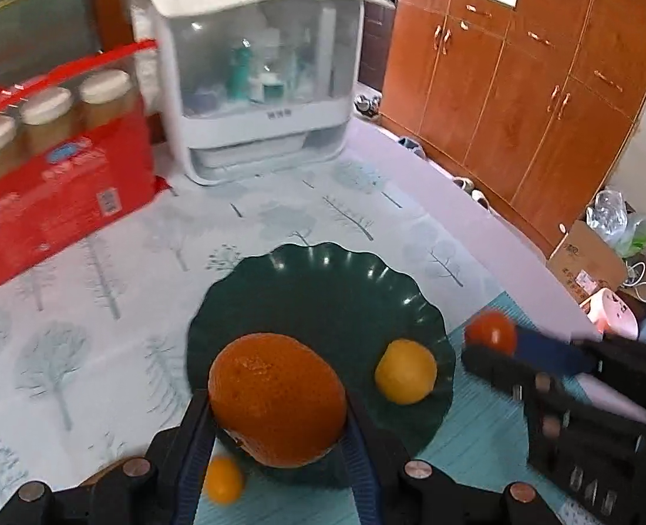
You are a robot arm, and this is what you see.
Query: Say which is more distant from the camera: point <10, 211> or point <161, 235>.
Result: point <161, 235>
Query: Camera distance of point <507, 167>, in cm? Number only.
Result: 164.6
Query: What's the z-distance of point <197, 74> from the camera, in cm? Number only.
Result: 35.1
